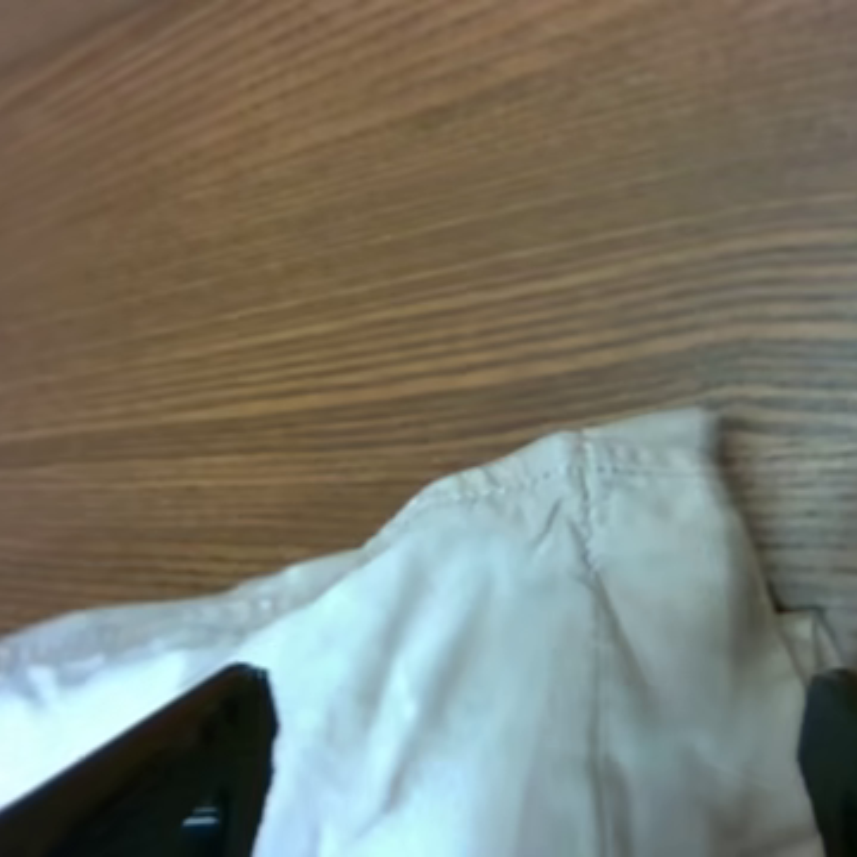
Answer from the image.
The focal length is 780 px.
Report fingertip-to-cloth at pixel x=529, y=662 range. Report lengths in m.

0.078 metres

